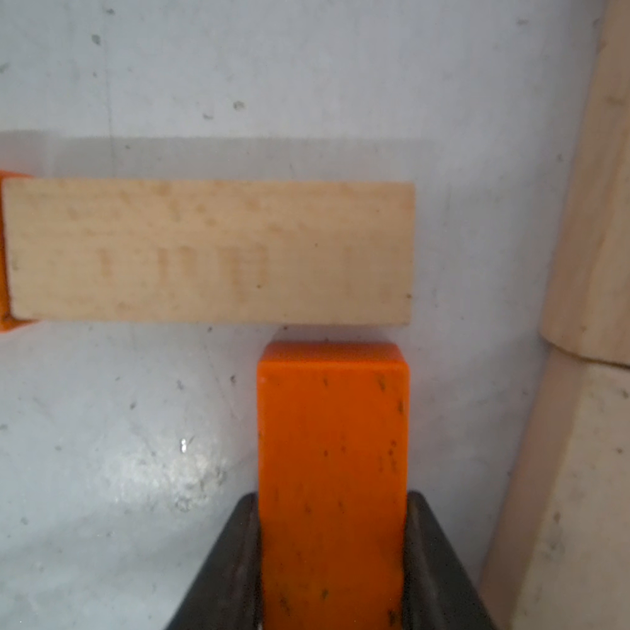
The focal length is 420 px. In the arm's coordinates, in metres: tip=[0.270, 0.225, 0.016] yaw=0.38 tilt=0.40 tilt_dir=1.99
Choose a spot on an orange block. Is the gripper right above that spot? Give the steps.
Orange block: at (332, 421)
Where the gripper would land: (336, 516)
Offset right in the image ≈ 0.000 m
Offset up in the image ≈ 0.026 m
Image right, in the arm's axes = (cos(yaw), sin(yaw)) = (cos(0.38), sin(0.38)) = (0.929, 0.371)
Image up, in the arm's axes = (-sin(yaw), cos(yaw)) = (-0.371, 0.929)
Move = offset right × image right + offset up × image up = 0.000 × (0.929, 0.371) + 0.026 × (-0.371, 0.929) = (-0.010, 0.024) m
New position = tip + move = (0.270, 0.225) + (-0.010, 0.024) = (0.260, 0.249) m
Distance to move = √((-0.010)² + 0.024²) = 0.026 m
Lined up (within 0.02 m)? 0.026 ≥ 0.02, so no
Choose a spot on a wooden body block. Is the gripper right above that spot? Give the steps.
Wooden body block: at (208, 254)
Where the gripper would land: (336, 516)
Offset right in the image ≈ -0.024 m
Offset up in the image ≈ 0.055 m
Image right, in the arm's axes = (cos(yaw), sin(yaw)) = (cos(0.38), sin(0.38)) = (0.929, 0.371)
Image up, in the arm's axes = (-sin(yaw), cos(yaw)) = (-0.371, 0.929)
Move = offset right × image right + offset up × image up = -0.024 × (0.929, 0.371) + 0.055 × (-0.371, 0.929) = (-0.043, 0.042) m
New position = tip + move = (0.270, 0.225) + (-0.043, 0.042) = (0.227, 0.267) m
Distance to move = √((-0.043)² + 0.042²) = 0.060 m
Lined up (within 0.02 m)? 0.060 ≥ 0.02, so no
